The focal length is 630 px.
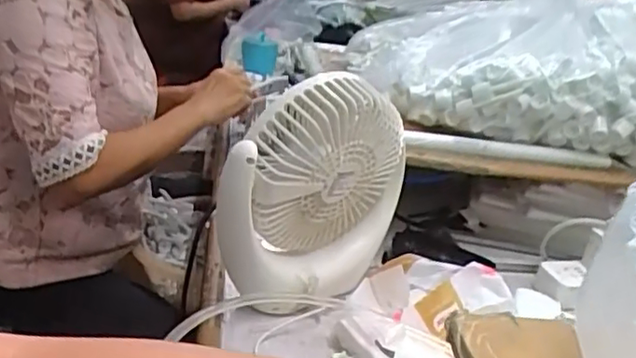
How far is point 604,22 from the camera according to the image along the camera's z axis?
79.8 cm

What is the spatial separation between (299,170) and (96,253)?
529 mm

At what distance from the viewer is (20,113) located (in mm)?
736

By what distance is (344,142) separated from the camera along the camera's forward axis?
52.9 cm

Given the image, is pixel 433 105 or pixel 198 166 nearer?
pixel 433 105

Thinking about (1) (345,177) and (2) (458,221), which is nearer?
(1) (345,177)

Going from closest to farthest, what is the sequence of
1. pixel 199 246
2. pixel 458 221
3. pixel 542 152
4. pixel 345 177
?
pixel 345 177 < pixel 542 152 < pixel 458 221 < pixel 199 246

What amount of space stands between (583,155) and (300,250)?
0.358 metres

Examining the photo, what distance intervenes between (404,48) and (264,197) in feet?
1.166

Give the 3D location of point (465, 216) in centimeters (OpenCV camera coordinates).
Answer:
(19.4, 4.9, 82.6)

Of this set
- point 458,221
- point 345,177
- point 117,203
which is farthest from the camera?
point 117,203

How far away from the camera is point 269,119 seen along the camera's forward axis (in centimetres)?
52.7

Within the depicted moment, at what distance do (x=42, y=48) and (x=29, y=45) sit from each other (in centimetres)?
1.4

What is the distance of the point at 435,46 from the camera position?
83.8cm

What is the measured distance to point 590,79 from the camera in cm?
70.7

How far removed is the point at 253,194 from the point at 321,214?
2.73 inches

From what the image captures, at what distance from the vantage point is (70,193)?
0.864 meters

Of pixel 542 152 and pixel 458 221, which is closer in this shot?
pixel 542 152

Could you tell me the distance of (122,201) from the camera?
92.4 cm

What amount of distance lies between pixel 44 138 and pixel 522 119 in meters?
0.555

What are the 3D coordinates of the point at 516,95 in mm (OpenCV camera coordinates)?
(226, -95, 718)

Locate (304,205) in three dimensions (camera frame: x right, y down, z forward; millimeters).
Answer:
(-12, 23, 548)

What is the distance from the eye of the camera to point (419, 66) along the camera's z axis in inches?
31.74
